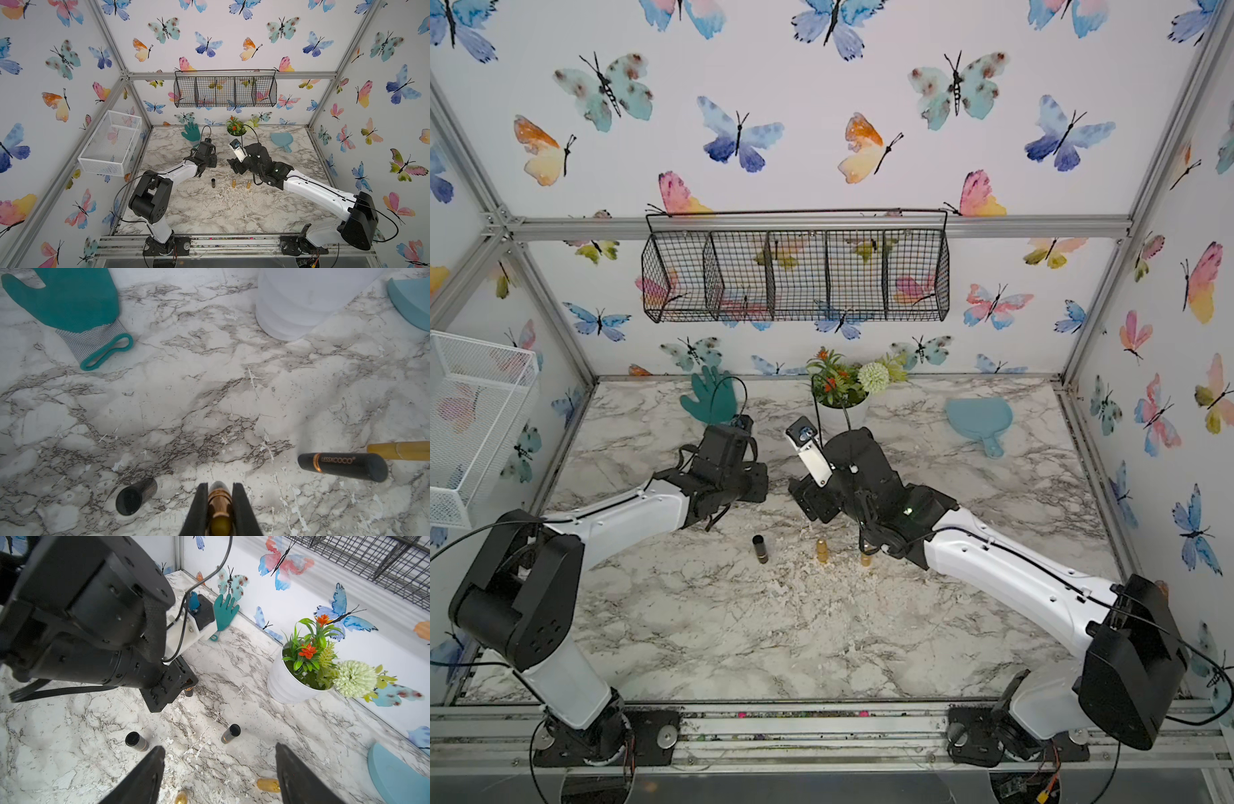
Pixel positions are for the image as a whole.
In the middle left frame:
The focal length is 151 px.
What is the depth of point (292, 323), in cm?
18.8
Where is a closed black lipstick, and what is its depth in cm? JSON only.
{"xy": [345, 468], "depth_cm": 12.8}
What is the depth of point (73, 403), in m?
0.17
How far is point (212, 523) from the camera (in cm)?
6.6
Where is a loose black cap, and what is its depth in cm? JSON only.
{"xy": [134, 496], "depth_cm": 11.9}
